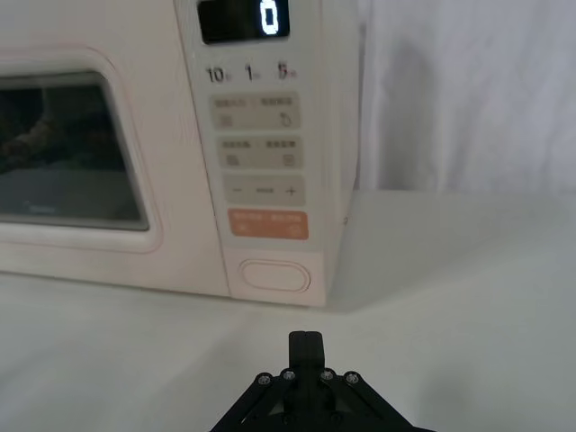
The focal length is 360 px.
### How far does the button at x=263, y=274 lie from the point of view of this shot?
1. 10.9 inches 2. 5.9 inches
1.

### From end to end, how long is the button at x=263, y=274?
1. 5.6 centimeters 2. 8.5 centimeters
1.

